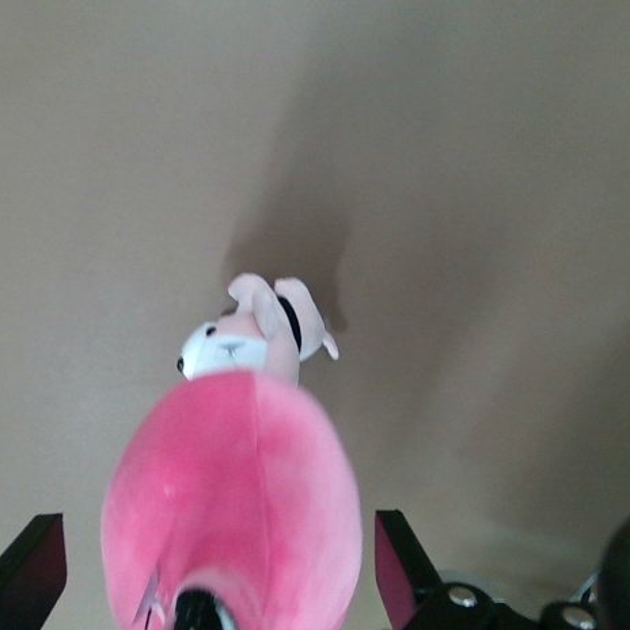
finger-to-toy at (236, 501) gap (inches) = 2.2
